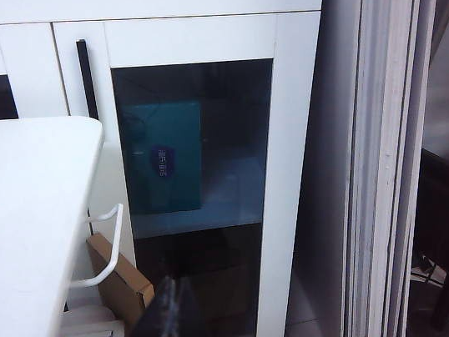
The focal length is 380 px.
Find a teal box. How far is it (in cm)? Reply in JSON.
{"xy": [161, 136], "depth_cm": 65.2}
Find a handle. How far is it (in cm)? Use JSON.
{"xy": [82, 45], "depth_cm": 54.0}
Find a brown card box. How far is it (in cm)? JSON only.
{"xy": [126, 291], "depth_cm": 55.1}
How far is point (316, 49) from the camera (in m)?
0.650
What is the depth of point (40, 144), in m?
0.450
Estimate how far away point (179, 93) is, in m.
0.620
